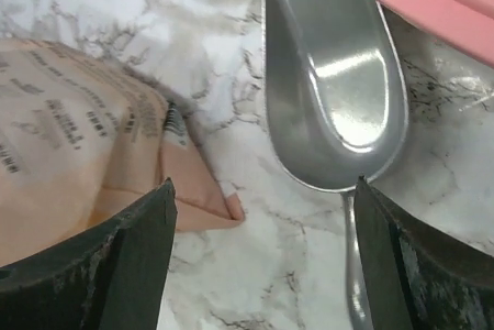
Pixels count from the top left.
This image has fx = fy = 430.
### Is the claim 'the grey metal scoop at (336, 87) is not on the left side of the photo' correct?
yes

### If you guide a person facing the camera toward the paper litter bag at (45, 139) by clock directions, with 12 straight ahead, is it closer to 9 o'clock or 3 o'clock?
3 o'clock

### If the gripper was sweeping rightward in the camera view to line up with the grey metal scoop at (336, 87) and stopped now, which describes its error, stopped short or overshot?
stopped short

